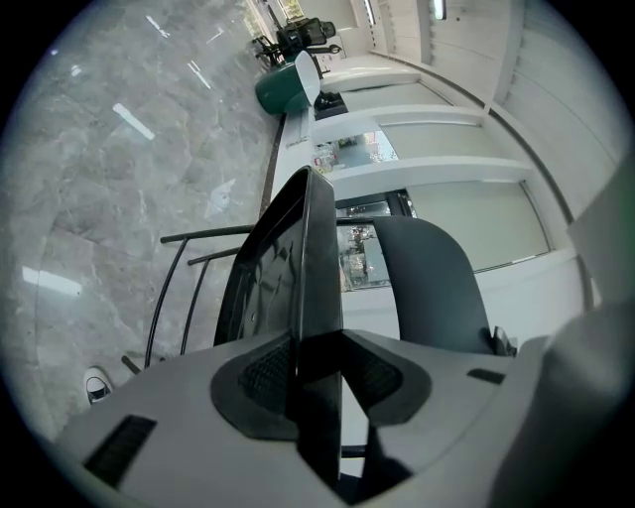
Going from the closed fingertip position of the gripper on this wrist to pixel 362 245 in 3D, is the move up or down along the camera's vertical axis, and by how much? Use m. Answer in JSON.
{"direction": "up", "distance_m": 0.126}

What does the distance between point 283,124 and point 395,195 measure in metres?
1.70

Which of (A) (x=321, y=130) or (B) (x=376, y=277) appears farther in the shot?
(A) (x=321, y=130)

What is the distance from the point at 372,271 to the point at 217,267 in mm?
1028

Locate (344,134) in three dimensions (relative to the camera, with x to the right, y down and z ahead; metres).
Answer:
(0.275, -1.359, 1.418)

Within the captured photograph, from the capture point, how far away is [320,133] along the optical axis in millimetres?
1400

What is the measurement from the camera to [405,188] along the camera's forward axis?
105.6 centimetres

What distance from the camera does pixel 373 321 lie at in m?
0.70

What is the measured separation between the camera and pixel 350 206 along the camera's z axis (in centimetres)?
130.7

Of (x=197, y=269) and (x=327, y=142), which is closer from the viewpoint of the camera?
(x=197, y=269)

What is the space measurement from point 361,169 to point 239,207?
35.13 inches

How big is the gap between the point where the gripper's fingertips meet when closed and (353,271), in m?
1.07

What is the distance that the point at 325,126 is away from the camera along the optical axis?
1.33m

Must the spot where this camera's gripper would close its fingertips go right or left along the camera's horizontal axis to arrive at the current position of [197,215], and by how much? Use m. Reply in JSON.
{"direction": "left", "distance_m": 0.620}

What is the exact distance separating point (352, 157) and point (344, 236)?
44.88 inches

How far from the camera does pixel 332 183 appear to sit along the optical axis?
103.5 centimetres

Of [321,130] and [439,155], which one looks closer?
[439,155]

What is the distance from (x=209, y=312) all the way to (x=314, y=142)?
6.076 feet

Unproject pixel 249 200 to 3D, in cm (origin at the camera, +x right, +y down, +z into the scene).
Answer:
(-52.8, -40.0, 102.2)

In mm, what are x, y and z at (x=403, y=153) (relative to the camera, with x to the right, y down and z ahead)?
(728, -891, 1073)

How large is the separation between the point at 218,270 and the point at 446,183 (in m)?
1.74

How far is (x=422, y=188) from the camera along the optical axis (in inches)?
39.49

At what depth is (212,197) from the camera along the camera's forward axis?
0.71 metres

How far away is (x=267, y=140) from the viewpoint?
1.31 meters

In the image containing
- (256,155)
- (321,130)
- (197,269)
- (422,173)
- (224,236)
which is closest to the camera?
(197,269)

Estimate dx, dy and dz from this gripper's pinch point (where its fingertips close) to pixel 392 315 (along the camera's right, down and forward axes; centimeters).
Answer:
(35.6, 25.5, 57.8)

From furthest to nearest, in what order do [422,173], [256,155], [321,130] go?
[321,130] > [256,155] > [422,173]
